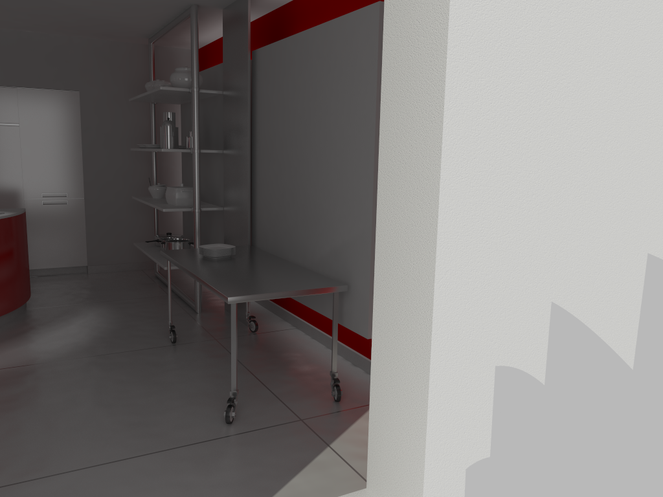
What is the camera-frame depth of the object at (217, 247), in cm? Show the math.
Opposite edges: (199, 246), (235, 246)
Actual span across the view ~ 25.2 cm
Apparent span = 235 - 199 = 36 px
Focal length ~ 570 px
Distance from the camera = focal length * actual span / apparent span = 570 * 25.2 / 36 = 399.0 cm
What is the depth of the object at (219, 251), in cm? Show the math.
Opposite edges: (199, 251), (235, 252)
Actual span across the view ~ 25.5 cm
Apparent span = sqrt((235 - 199)**2 + (252 - 251)**2) = 36 px
Distance from the camera = focal length * actual span / apparent span = 570 * 25.5 / 36 = 403.8 cm
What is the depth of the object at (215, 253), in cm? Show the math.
Opposite edges: (199, 252), (235, 252)
Actual span across the view ~ 25.3 cm
Apparent span = 235 - 199 = 36 px
Distance from the camera = focal length * actual span / apparent span = 570 * 25.3 / 36 = 400.6 cm
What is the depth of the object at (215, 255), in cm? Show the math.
Opposite edges: (200, 254), (235, 254)
Actual span across the view ~ 24.8 cm
Apparent span = 235 - 200 = 35 px
Distance from the camera = focal length * actual span / apparent span = 570 * 24.8 / 35 = 403.9 cm
